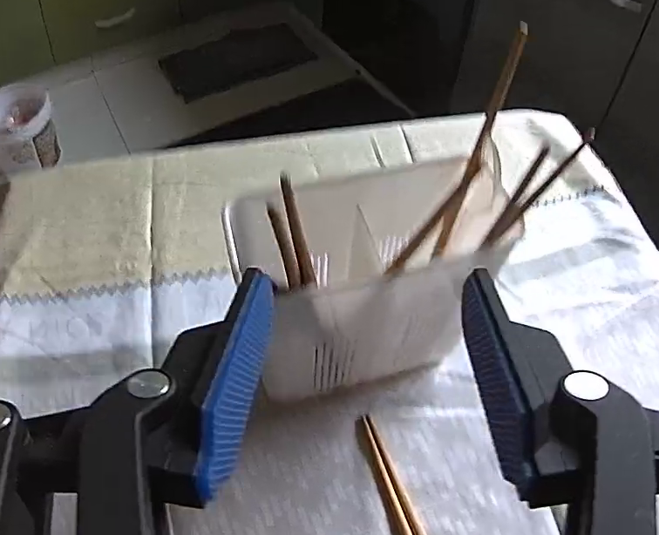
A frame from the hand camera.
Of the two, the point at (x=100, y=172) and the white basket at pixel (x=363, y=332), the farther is the point at (x=100, y=172).
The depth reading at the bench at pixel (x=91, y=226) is 44.0 centimeters.
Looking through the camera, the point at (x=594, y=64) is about 89.7 centimeters away.
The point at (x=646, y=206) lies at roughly 95.4 centimeters from the camera.
